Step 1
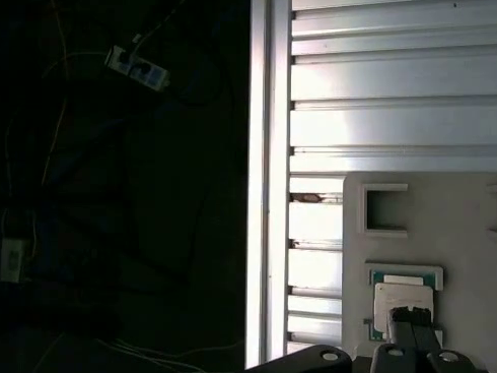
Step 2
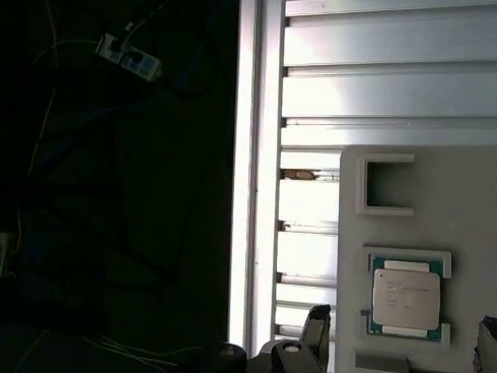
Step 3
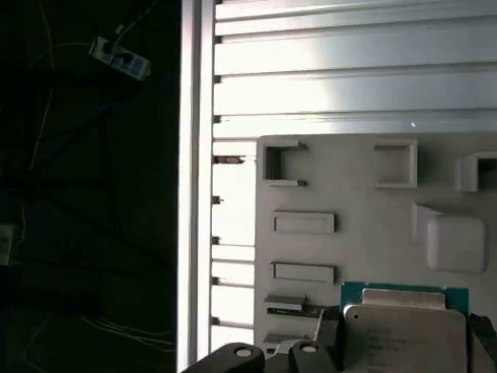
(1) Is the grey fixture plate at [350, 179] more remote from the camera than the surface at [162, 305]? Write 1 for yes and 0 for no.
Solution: 0
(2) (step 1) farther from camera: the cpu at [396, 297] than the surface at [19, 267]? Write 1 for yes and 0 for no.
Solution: 0
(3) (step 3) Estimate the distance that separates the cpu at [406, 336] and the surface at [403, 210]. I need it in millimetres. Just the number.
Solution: 213
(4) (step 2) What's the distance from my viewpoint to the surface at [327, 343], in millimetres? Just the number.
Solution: 148
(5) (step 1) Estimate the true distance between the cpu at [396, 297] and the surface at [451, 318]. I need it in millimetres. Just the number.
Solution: 47
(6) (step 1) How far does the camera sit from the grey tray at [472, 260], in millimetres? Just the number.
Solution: 296
